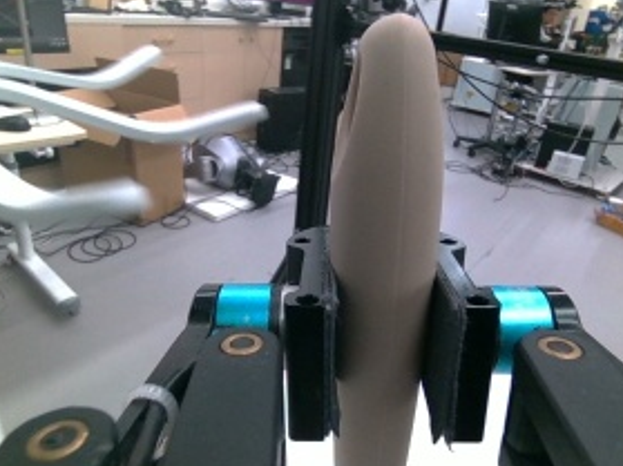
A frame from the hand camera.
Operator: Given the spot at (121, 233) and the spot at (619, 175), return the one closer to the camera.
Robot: spot at (121, 233)
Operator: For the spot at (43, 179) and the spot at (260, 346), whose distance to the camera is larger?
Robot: spot at (43, 179)
